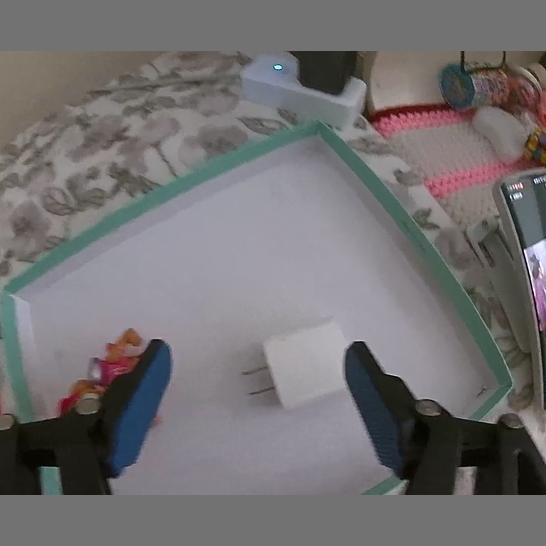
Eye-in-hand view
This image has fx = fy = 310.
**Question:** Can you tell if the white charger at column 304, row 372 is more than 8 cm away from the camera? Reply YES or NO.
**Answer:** YES.

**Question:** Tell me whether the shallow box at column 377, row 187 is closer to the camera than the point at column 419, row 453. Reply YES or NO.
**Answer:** NO.

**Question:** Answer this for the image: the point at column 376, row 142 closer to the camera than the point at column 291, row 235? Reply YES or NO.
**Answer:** NO.

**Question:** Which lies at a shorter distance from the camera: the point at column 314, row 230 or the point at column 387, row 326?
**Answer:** The point at column 387, row 326.

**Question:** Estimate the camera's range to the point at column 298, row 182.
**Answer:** Around 22.9 cm.

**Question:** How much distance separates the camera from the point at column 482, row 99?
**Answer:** Around 23.9 cm.

